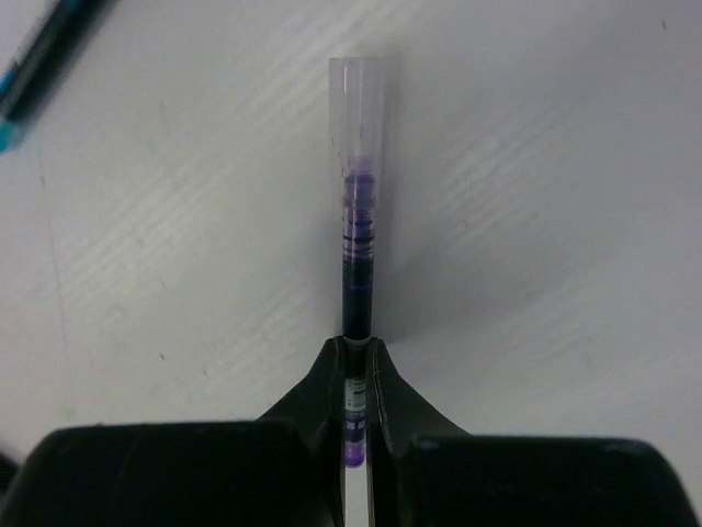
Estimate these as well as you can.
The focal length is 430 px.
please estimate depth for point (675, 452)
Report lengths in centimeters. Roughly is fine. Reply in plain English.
That's 17 cm.
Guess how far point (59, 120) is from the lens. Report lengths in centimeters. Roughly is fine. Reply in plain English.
The depth is 13 cm.
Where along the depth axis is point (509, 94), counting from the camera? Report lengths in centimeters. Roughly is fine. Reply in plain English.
Looks like 12 cm.
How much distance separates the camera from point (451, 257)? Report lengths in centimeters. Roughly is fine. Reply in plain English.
The depth is 14 cm.
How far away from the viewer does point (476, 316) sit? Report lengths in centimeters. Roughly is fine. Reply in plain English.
15 cm, roughly.
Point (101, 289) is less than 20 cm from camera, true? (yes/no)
yes
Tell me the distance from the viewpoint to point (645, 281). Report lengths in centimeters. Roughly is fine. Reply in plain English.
14 cm.
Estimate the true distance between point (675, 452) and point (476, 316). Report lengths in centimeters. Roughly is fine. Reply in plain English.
Somewhere around 10 cm.
